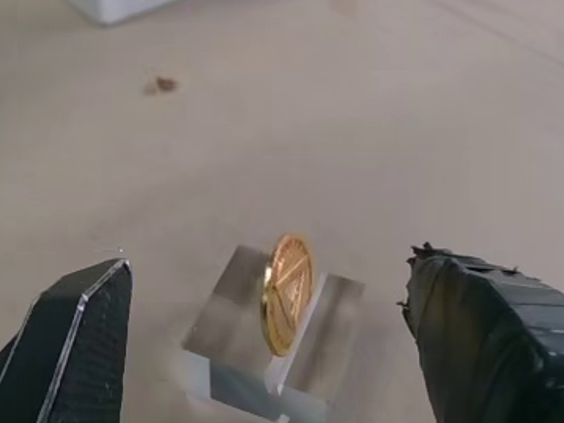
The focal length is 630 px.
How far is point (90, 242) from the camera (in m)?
0.164
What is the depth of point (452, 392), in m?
0.083
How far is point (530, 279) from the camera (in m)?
0.081
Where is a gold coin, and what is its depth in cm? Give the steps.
Pixel: (287, 290)
Endpoints: (280, 356), (292, 234)
Size in pixels = √((292 - 280)² + (356 - 234)²) = 123 px
Real size ≈ 2.5 cm
Depth = focal length × real size / size in pixels = 630 × 2.5 / 123 = 12.8 cm
